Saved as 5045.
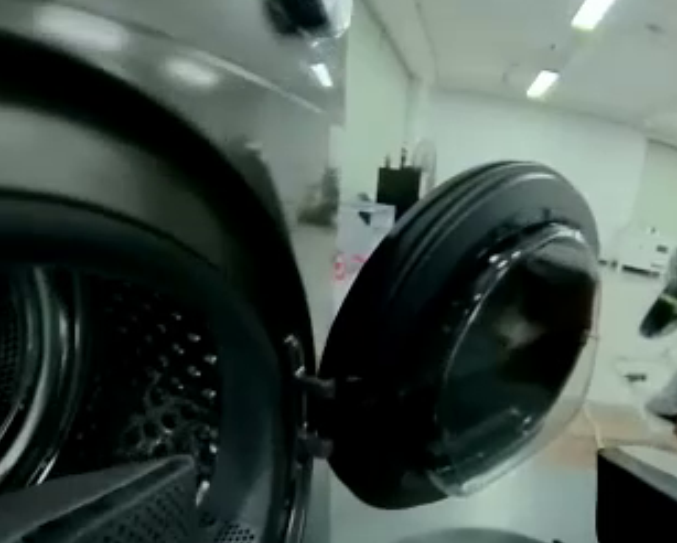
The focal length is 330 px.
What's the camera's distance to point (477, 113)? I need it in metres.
5.07
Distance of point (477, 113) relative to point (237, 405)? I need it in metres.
6.07
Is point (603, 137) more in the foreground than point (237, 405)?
no
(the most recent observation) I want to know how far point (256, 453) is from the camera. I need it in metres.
0.27
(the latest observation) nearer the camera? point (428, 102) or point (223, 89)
point (223, 89)
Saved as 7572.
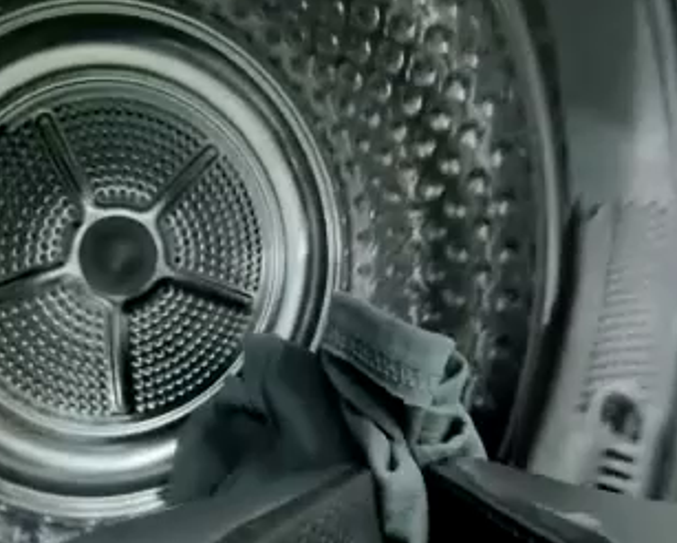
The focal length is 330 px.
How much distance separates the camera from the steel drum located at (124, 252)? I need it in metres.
0.36
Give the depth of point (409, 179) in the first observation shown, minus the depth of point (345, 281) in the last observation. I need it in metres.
2.31
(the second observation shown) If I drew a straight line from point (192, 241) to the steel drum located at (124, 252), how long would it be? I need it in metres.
0.08
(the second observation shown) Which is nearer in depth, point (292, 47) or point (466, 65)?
point (466, 65)
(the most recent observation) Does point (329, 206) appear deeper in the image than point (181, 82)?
yes
